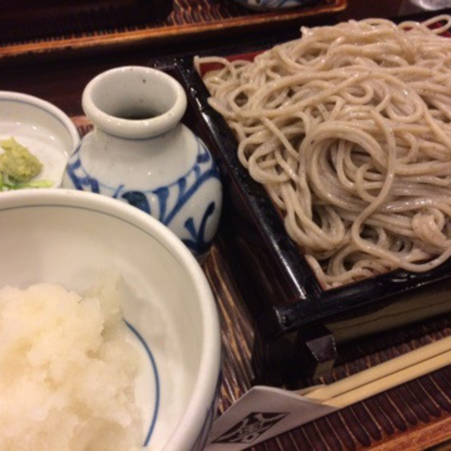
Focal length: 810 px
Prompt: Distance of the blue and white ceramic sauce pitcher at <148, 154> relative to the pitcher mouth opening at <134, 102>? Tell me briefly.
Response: 2.8 centimetres

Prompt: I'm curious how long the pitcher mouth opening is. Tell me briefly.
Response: Roughly 4.7 centimetres at its longest.

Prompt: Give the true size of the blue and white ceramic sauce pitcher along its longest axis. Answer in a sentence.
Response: It measures roughly 9.1 centimetres.

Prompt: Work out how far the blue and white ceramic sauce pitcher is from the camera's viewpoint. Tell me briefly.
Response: 36.4 centimetres, roughly.

